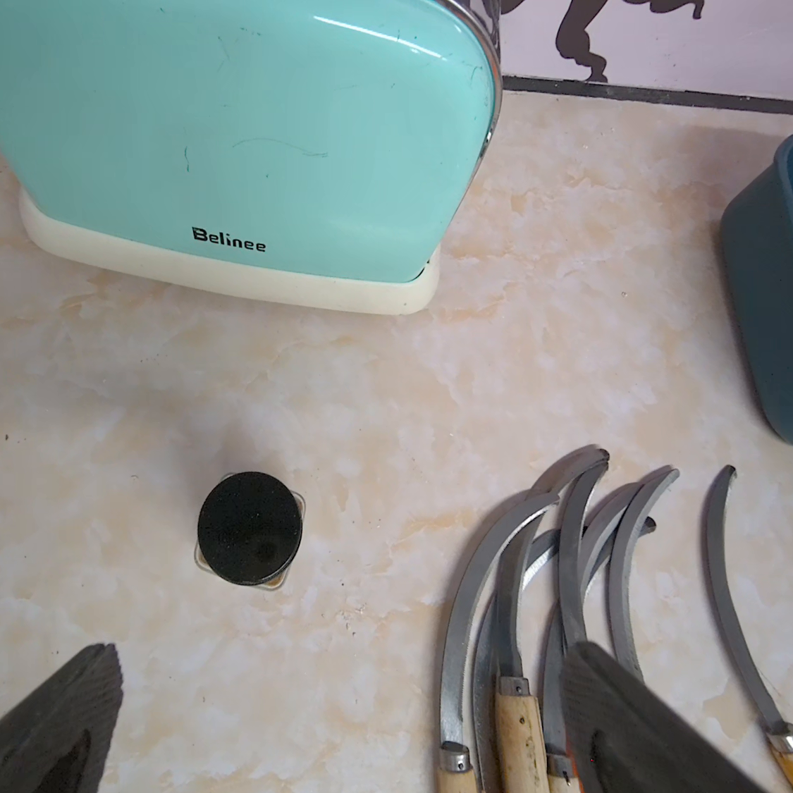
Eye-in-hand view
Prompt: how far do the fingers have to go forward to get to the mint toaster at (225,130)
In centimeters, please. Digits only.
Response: 17.3

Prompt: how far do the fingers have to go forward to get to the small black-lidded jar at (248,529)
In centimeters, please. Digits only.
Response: 8.6

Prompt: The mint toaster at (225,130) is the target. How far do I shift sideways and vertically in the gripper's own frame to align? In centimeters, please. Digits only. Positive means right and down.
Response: [-4.8, -9.5]

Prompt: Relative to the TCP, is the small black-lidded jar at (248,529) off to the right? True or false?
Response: false

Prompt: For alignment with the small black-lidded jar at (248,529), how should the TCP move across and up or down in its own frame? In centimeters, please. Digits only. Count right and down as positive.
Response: [-3.5, 3.9]

